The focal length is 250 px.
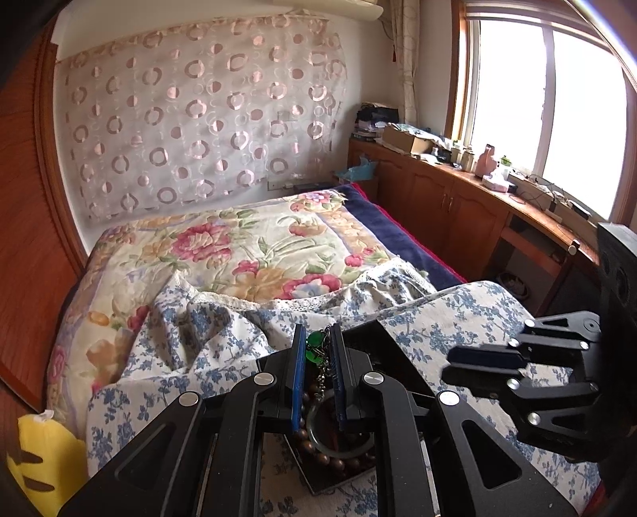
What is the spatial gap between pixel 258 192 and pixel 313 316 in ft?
5.363

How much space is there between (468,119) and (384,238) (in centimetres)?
142.3

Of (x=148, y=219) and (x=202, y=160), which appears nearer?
(x=148, y=219)

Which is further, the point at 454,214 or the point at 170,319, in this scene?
the point at 454,214

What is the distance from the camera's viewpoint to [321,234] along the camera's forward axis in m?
1.032

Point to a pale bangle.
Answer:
(339, 443)

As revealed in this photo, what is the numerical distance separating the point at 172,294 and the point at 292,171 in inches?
62.22

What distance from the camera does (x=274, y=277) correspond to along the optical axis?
0.787m

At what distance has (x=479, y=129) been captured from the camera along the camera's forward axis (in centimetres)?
135.1

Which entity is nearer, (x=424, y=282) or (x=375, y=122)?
(x=424, y=282)

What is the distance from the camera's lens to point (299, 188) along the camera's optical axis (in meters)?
2.006

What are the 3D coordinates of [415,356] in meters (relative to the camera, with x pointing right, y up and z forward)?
(0.119, -0.104, 0.270)

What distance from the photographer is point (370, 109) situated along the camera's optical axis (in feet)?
5.586

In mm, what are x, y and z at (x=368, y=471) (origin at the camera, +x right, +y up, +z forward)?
(46, -184, 165)

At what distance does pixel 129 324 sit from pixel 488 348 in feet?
2.718

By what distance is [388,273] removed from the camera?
816 mm

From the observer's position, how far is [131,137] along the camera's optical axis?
118.1 cm

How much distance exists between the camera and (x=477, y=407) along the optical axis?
0.205 metres
